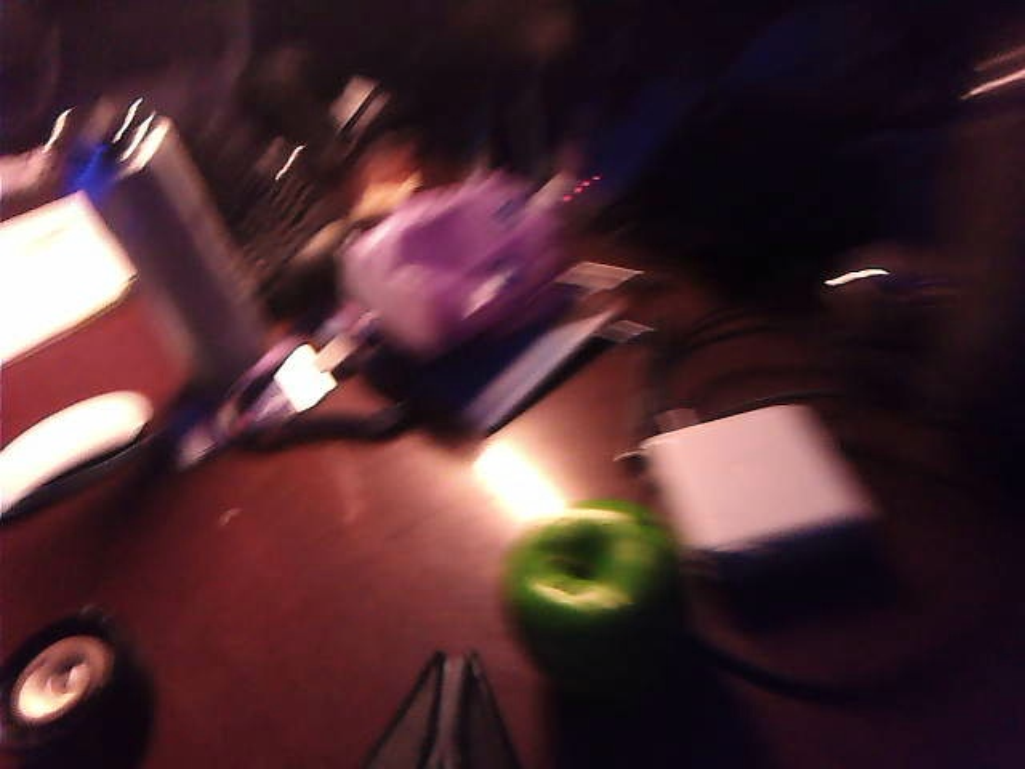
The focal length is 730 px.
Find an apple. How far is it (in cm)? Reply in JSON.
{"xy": [593, 577], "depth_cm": 28.8}
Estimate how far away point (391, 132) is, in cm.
82.7
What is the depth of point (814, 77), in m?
0.716
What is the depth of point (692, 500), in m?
0.356
